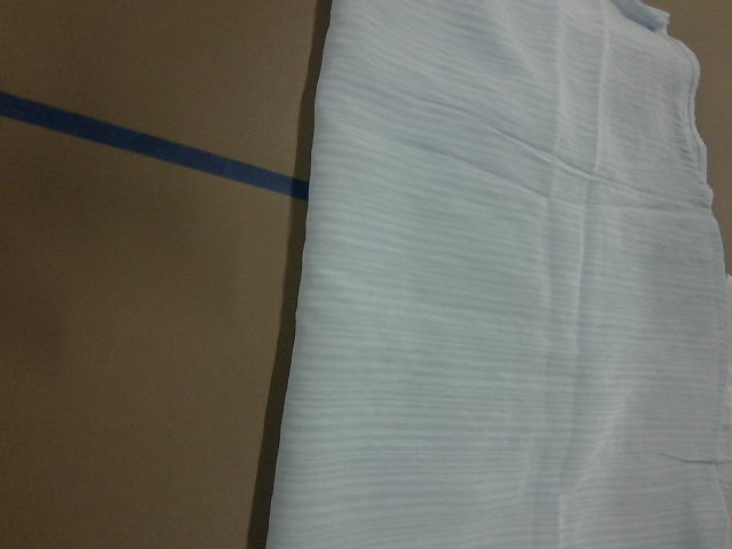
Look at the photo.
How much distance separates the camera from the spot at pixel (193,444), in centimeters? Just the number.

23.9

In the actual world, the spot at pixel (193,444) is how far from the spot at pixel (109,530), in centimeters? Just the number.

4.7

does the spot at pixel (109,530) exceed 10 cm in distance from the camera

yes

